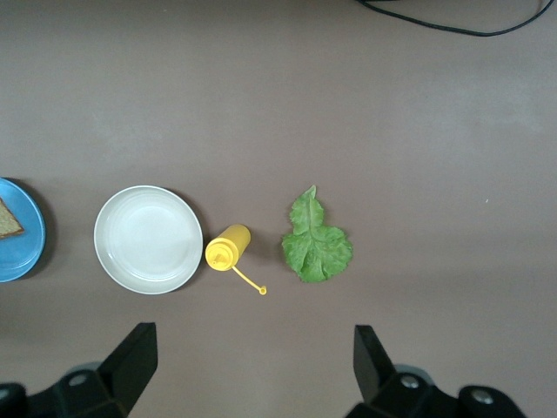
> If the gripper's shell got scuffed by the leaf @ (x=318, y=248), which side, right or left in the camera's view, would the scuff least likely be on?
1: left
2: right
1
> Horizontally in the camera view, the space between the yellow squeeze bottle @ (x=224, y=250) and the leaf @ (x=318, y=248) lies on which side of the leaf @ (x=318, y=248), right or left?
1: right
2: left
2
